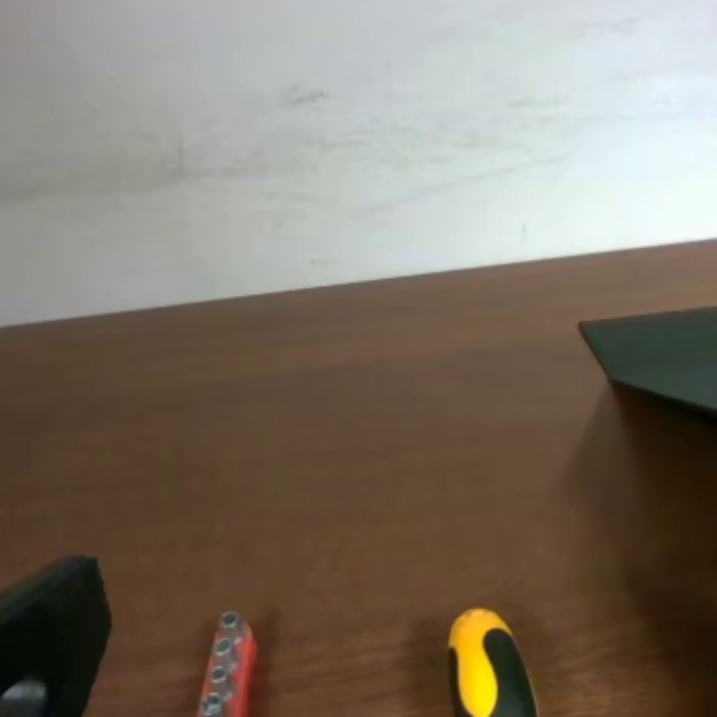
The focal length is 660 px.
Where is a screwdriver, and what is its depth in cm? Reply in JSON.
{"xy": [486, 665], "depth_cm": 24.0}
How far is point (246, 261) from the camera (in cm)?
62.3
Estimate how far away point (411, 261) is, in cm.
63.8
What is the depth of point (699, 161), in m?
0.61
